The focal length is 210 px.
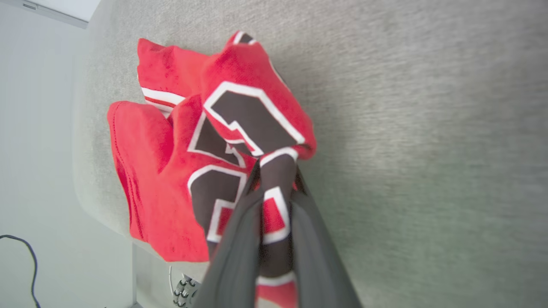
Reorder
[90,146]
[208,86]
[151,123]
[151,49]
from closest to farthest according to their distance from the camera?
[208,86]
[151,123]
[151,49]
[90,146]

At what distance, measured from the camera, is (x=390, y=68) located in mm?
95

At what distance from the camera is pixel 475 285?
0.275 ft

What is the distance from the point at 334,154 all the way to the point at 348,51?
0.053 m

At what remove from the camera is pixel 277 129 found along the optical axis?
0.075 meters

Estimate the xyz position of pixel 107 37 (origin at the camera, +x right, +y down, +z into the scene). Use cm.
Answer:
(-28.0, -19.4, 34.2)

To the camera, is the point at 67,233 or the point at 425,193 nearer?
the point at 425,193

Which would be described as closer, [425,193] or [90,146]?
[425,193]

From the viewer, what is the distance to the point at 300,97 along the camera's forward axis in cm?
12.1

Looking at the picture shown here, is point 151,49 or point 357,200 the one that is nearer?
point 357,200

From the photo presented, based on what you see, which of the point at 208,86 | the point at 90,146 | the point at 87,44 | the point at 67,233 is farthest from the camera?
the point at 67,233

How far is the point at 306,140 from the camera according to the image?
80 mm

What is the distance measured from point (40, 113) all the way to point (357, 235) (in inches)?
38.49

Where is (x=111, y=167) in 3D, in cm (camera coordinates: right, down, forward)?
(-23.6, 2.3, 30.0)

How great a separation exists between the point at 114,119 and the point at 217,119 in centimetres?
15.7

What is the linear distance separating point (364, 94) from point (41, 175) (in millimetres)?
945

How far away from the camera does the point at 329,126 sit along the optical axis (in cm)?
11.3

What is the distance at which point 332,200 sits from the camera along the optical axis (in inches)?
4.55

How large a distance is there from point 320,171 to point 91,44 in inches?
21.81

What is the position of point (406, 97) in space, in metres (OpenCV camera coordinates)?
(0.059, -0.024, 0.092)

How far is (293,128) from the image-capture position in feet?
0.250

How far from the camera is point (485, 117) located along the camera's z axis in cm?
7.8
